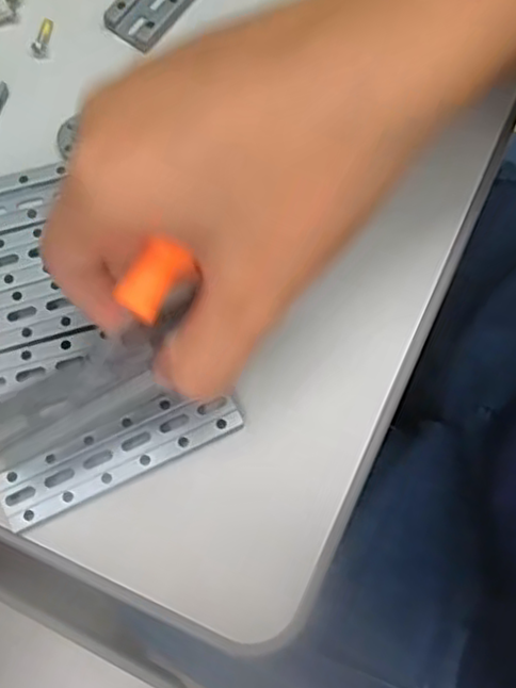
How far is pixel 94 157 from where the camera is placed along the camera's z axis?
18.2 centimetres

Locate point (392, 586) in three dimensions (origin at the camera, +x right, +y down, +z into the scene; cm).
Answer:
(7.5, 14.1, 41.6)

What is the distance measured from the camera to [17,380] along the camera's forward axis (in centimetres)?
26.8

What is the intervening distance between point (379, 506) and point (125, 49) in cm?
28.2

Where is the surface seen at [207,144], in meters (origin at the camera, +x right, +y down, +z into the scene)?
(-0.013, -0.047, 0.179)

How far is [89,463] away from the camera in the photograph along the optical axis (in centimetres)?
26.1

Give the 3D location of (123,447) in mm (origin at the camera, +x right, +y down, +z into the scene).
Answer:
(-52, 40, 264)

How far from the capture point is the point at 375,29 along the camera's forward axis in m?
0.184

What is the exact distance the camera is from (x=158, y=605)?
25.6 centimetres

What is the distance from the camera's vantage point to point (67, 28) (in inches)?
12.97

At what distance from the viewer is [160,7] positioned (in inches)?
12.91

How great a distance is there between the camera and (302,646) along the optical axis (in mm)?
409

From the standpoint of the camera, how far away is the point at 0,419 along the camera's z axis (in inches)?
9.00

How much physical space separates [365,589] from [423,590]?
0.032 m
